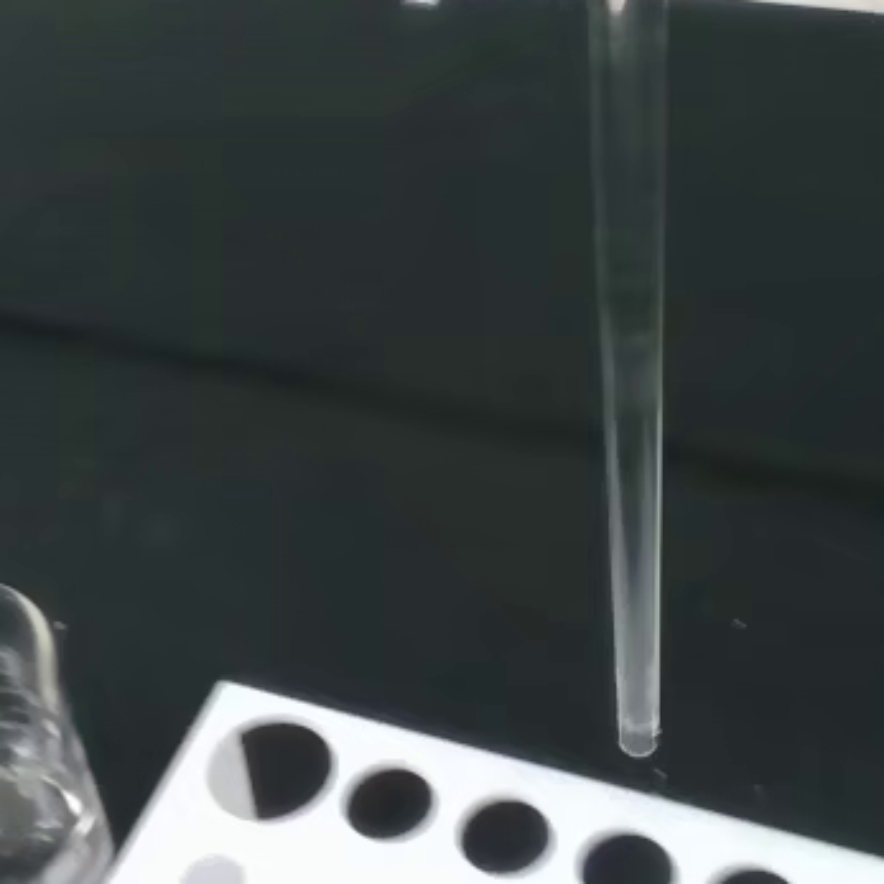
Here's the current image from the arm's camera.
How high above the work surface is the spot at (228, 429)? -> The spot at (228, 429) is 0.000 metres above the work surface.
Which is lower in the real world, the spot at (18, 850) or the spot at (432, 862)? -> The one that's lower is the spot at (18, 850).
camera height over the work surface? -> The camera is 0.401 metres above the work surface.
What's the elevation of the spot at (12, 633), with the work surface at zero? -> Measured up from the work surface, the spot at (12, 633) is at 0.083 metres.
